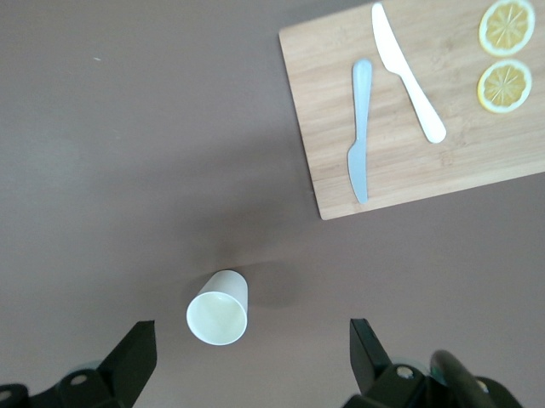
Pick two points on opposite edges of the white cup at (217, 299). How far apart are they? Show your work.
Actual size ≈ 9.2 cm
Edge pixels: (217, 273), (217, 344)
Size in pixels = 344 - 273 = 71 px
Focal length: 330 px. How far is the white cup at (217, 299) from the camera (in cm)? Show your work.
Depth = focal length × actual size / size in pixels = 330 × 9.2 / 71 = 42.8 cm
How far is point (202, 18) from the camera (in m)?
0.39
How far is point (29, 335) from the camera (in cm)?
52.9
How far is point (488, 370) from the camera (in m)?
0.50
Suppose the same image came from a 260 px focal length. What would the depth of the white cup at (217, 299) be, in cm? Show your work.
Depth = focal length × actual size / size in pixels = 260 × 9.2 / 71 = 33.7 cm
